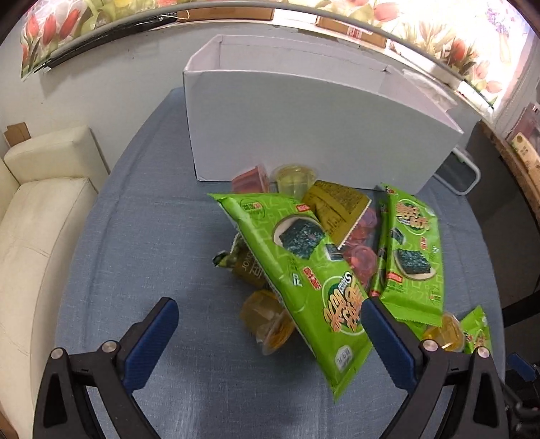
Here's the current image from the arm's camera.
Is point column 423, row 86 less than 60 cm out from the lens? Yes
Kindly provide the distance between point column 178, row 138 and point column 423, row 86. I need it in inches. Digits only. 15.7
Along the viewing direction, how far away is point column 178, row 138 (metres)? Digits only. 0.262
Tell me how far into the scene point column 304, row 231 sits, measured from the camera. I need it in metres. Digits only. 0.152
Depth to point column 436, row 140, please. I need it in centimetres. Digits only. 17.8
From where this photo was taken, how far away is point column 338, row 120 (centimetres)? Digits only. 16.9
